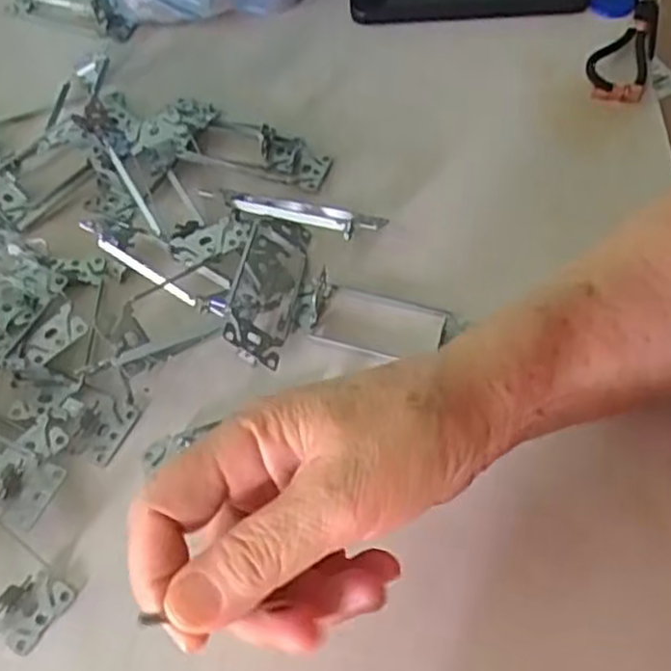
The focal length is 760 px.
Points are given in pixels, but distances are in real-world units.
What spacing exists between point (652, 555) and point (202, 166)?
32.4 cm

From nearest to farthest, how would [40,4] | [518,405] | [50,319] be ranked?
[518,405], [50,319], [40,4]

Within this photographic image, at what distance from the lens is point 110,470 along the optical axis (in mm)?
375

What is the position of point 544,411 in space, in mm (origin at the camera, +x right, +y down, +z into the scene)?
(84, 30, 304)

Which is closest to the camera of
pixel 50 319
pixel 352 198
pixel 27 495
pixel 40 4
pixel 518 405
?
pixel 518 405

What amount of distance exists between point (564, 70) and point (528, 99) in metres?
0.049

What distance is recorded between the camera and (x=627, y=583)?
0.329 meters

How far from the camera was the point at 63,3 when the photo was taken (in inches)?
21.96

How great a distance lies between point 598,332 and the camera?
0.992ft

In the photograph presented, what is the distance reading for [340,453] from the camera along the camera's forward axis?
0.250 meters

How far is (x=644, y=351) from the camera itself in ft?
1.040

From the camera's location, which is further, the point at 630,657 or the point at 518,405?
the point at 630,657

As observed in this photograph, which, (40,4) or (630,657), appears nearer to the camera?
(630,657)

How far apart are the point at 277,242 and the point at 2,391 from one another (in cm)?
16.4

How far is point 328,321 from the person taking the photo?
0.415 metres

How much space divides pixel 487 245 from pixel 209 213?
162mm

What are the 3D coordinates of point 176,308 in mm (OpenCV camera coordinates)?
(-83, -14, 404)

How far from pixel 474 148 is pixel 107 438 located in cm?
28.5

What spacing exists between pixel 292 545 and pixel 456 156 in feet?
1.061

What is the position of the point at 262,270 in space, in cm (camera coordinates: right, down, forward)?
(-4.0, -3.6, 42.2)

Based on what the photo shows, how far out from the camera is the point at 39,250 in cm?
42.1

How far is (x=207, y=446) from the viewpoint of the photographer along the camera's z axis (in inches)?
10.36

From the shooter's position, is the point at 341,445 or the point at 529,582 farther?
the point at 529,582
